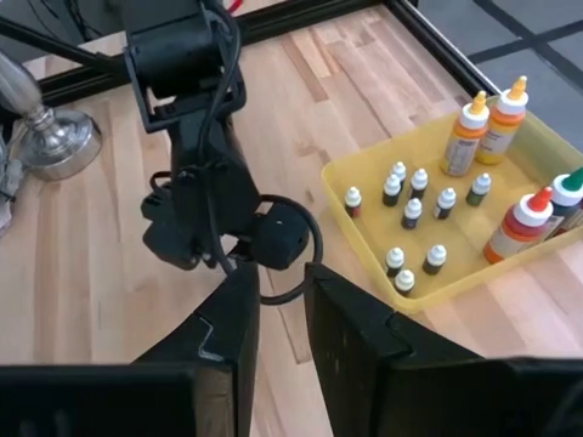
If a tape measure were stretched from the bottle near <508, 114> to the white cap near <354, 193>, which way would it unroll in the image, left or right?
left
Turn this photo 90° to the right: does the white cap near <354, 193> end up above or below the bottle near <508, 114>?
above
